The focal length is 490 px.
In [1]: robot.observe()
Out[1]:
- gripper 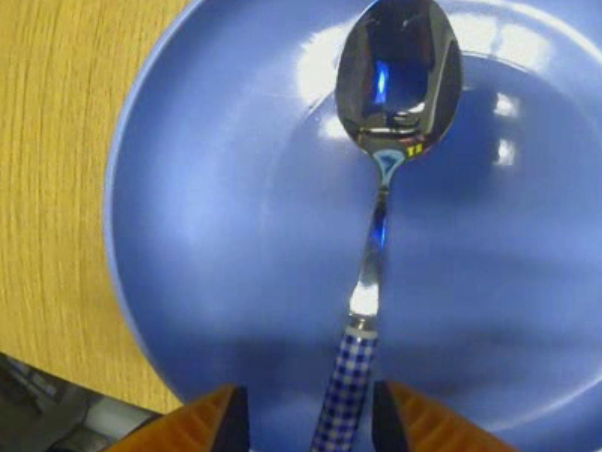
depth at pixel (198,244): 6.5 inches
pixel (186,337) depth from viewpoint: 6.4 inches
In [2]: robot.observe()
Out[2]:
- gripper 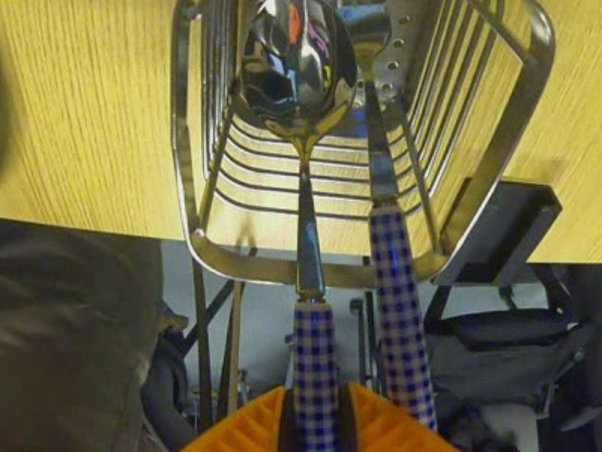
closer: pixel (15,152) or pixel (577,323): Pixel (15,152)
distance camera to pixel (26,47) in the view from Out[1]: 6.9 inches
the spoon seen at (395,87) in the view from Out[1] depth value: 4.9 inches
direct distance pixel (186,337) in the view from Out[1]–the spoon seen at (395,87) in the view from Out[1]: 4.5 inches
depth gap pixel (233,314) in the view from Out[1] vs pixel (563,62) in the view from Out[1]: 1.5 inches
